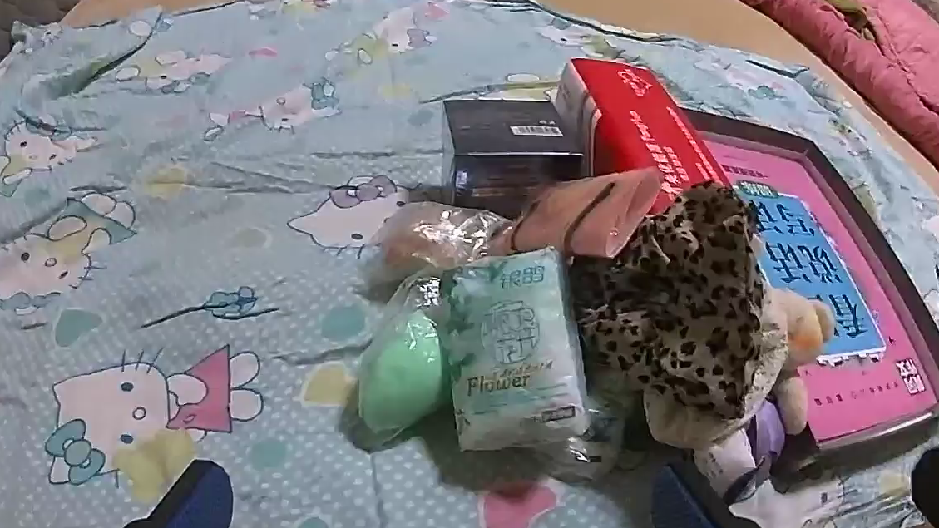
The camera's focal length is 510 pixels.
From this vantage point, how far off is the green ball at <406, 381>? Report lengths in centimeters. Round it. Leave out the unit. 22
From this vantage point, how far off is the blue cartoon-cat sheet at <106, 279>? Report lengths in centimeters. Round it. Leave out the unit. 26
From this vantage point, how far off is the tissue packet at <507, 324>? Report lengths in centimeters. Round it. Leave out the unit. 20
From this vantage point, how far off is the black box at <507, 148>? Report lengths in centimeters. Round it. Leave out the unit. 27
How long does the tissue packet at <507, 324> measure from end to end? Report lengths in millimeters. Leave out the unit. 77
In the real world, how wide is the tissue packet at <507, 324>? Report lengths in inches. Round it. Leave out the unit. 2
